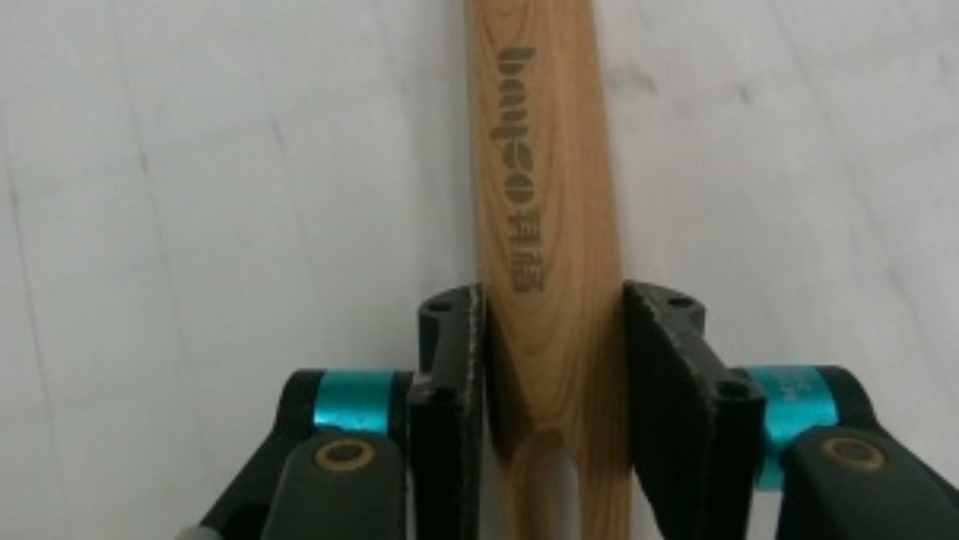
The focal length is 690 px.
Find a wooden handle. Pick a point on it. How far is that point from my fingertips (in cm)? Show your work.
Where the fingertips would meet: at (536, 370), depth: about 11.2 cm
Wooden handle: at (550, 268), depth: about 9.2 cm
Forward = object depth - fingertip depth = 9.2 - 11.2 = -2.0 cm
Right of the fingertips: about 0.0 cm
Down from the fingertips: about -1.5 cm
Straight-line distance = sqrt(forward^2 + right^2 + down^2) = sqrt((-2.0)^2 + 0.0^2 + (-1.5)^2) = 2.5 cm
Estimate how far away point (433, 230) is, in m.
0.120
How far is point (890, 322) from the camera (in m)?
0.115
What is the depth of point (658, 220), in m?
0.119
